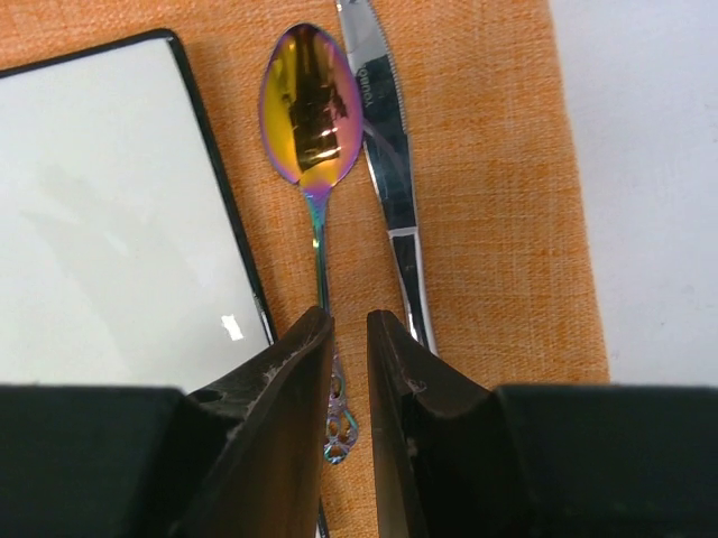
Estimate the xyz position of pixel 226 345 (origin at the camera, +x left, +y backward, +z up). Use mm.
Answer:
(49, -165, -30)

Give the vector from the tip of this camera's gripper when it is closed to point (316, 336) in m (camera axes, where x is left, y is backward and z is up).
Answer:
(0.008, 0.036, 0.000)

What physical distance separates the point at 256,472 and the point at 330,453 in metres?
0.14

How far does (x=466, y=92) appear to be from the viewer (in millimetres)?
150

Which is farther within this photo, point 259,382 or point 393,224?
point 393,224

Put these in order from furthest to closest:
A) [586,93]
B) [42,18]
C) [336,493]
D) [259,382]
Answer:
[336,493] → [586,93] → [42,18] → [259,382]

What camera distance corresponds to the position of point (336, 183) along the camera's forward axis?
0.16m

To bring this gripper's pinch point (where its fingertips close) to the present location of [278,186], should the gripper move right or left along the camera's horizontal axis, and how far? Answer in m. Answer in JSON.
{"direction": "left", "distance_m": 0.026}

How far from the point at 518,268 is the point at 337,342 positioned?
0.245 ft

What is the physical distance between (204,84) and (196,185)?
35 mm

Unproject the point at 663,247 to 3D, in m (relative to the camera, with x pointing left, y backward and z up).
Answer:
(-0.130, -0.185, 0.008)

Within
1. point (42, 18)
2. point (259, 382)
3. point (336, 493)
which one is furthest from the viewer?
point (336, 493)

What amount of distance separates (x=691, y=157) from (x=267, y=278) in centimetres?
17.7

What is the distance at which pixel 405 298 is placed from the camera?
172 mm

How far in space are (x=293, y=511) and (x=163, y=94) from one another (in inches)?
5.07

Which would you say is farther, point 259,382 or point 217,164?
point 217,164

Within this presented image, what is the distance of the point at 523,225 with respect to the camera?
0.15 m

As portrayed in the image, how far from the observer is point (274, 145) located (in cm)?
14.5

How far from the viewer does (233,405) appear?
0.07 metres

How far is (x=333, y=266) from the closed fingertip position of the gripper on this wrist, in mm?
27

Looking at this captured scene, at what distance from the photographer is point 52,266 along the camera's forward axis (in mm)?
154

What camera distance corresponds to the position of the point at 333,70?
0.447ft

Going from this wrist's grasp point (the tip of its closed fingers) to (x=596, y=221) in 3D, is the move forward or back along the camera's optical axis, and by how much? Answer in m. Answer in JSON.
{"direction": "forward", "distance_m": 0.030}

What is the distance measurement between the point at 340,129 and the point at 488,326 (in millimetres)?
93

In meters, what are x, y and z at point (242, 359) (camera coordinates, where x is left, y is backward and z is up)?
(0.043, -0.167, -0.036)

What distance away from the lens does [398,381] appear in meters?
0.09

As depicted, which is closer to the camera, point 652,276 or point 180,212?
point 180,212
